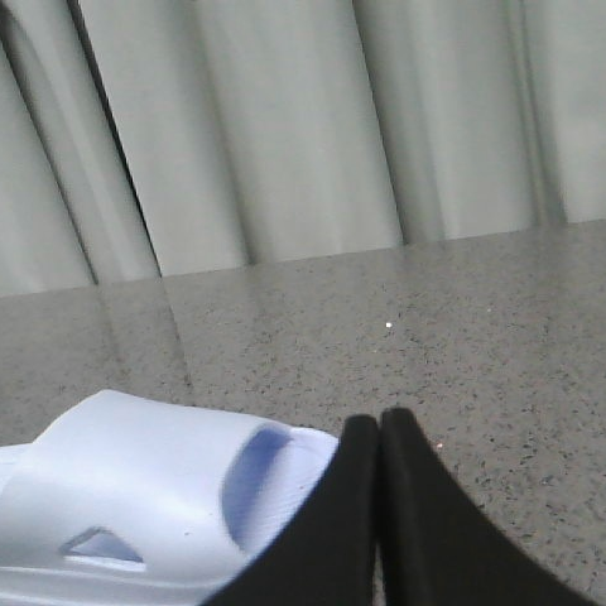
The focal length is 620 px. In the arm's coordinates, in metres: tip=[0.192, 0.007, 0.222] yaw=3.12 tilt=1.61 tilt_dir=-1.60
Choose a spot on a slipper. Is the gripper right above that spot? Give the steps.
Slipper: at (138, 493)
Where the gripper would land: below the picture
Gap right in the picture ~ -0.101 m
Gap up in the picture ~ 0.093 m
Picture right, in the arm's axes = (cos(yaw), sin(yaw)) = (cos(3.12), sin(3.12)) = (-1.000, 0.022)
Picture up, in the arm's axes = (-sin(yaw), cos(yaw)) = (-0.022, -1.000)
Move = gap right * picture right + gap up * picture up = -0.101 * (-1.000, 0.022) + 0.093 * (-0.022, -1.000) = (0.099, -0.095) m
Target = tip + move = (0.192, 0.007) + (0.099, -0.095) = (0.291, -0.088) m
Length of the move = sqrt(0.099**2 + (-0.095)**2) = 0.137 m
Lined up (within 0.02 m)? 0.137 >= 0.02, so no
